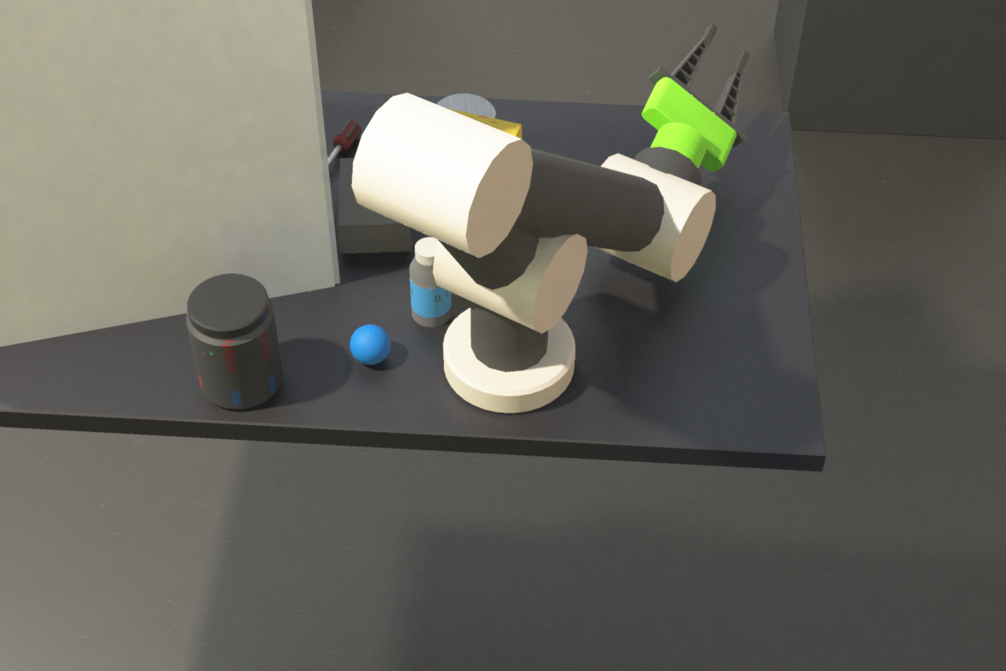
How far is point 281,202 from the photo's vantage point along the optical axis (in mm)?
1566

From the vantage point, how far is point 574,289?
1503 mm

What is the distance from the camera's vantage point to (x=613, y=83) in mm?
3330

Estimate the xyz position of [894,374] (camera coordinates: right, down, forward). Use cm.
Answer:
(72.0, 7.2, 274.3)

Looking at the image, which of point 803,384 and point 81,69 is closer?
point 81,69

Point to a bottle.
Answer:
(424, 288)

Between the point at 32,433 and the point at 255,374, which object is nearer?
the point at 255,374

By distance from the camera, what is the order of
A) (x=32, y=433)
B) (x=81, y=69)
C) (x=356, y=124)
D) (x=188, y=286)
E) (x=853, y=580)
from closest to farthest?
1. (x=81, y=69)
2. (x=188, y=286)
3. (x=356, y=124)
4. (x=853, y=580)
5. (x=32, y=433)

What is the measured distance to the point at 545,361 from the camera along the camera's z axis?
155.2cm

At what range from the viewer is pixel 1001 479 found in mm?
2579

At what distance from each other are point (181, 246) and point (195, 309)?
0.121 meters

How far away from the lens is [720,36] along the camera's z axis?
3.454m

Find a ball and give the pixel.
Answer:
(369, 344)

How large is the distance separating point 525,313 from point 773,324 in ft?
1.131

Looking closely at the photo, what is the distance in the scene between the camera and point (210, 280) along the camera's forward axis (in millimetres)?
1507

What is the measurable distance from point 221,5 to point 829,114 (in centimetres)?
205.2

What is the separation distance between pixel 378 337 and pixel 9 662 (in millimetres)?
1108

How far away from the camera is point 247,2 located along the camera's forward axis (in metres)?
1.383

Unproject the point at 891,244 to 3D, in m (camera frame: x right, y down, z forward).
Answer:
(0.777, -0.182, 2.980)
